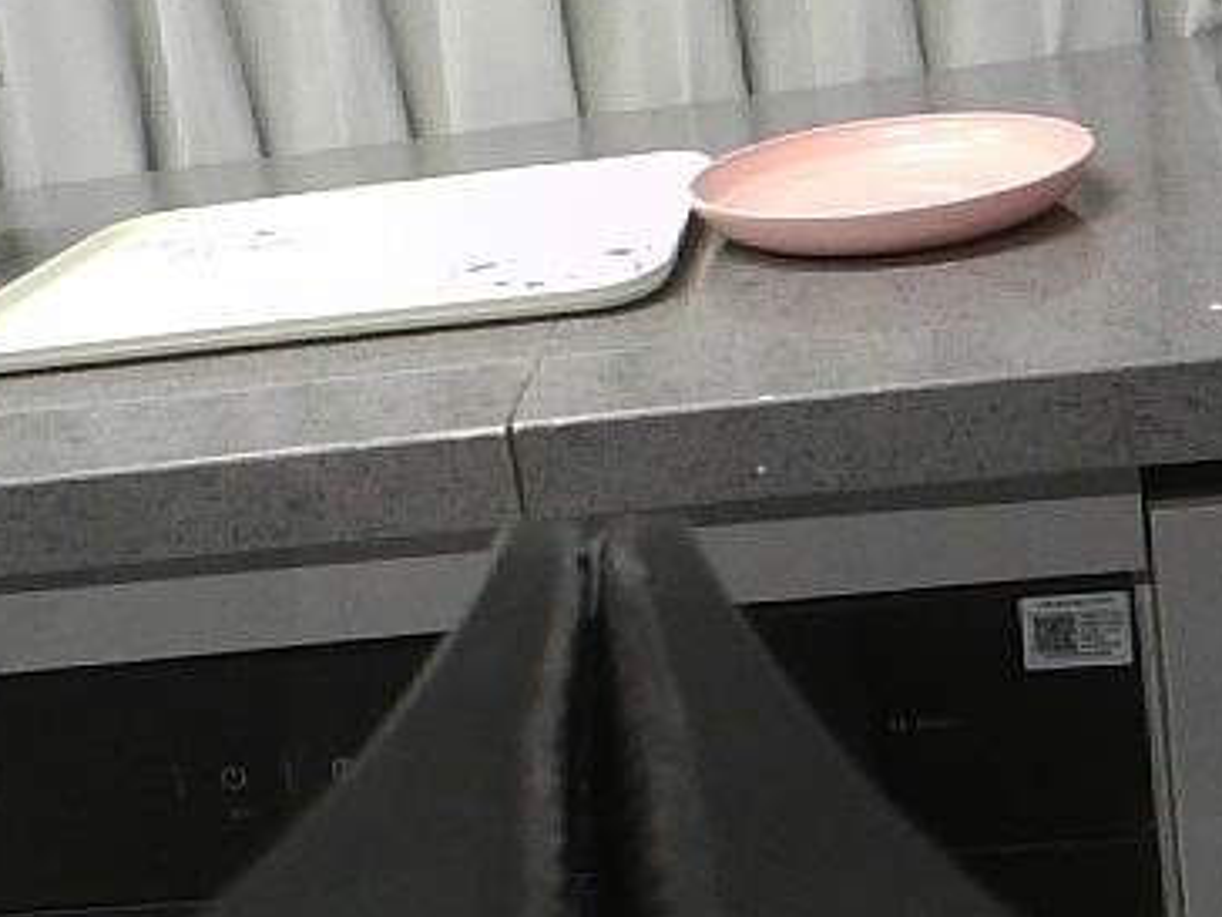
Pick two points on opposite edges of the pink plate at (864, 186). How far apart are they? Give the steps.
True size: about 18.9 cm
Edge pixels: (693, 200), (1081, 170)
Size in pixels = sqrt((1081 - 693)^2 + (200 - 170)^2) = 389 px
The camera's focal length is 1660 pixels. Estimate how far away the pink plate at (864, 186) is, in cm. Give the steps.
Depth = focal length * true size / size in pixels = 1660 * 18.9 / 389 = 80.7 cm
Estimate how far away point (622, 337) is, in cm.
69.5
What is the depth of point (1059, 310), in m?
0.646
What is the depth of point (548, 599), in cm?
10.2
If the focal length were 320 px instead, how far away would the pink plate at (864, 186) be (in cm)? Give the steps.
Depth = focal length * true size / size in pixels = 320 * 18.9 / 389 = 15.5 cm
